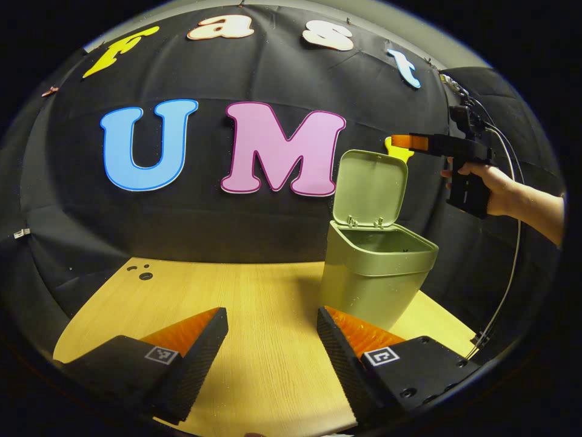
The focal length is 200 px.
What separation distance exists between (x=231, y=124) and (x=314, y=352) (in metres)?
0.663

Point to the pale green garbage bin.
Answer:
(375, 273)

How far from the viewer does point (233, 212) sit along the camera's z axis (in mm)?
562

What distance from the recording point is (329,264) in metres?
0.421

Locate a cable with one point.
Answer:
[505, 294]

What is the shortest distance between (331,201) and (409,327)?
51.0 centimetres

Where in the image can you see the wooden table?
(244,315)

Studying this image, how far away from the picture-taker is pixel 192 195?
0.504 m

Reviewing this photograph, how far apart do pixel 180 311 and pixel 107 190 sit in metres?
0.490

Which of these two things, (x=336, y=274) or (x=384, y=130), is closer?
(x=336, y=274)

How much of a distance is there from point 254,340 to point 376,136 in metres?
0.749

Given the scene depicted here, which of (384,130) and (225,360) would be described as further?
(384,130)

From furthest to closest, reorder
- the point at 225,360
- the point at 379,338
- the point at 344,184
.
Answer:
1. the point at 344,184
2. the point at 225,360
3. the point at 379,338

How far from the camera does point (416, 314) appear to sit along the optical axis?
0.442m

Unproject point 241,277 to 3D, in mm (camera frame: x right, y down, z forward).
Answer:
(-164, 225, 612)

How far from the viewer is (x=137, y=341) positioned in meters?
0.056

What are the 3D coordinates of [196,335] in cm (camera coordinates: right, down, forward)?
(-5.5, 8.1, 8.7)

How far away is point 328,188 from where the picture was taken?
0.593 metres

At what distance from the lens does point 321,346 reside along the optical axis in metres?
0.347

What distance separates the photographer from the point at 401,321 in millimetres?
421
